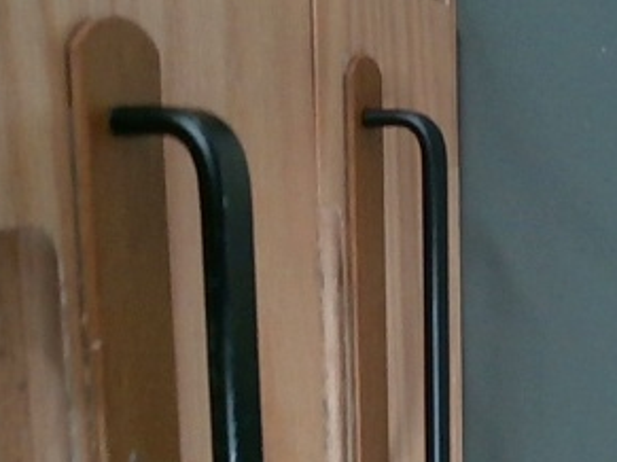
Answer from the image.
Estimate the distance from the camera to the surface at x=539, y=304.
43.6 cm
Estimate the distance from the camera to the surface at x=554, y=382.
43.7 cm
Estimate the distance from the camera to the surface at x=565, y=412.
43.5 cm
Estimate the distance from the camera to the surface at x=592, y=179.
41.4 cm
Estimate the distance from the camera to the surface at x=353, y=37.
32.5 cm
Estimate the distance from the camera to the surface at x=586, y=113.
41.2 cm
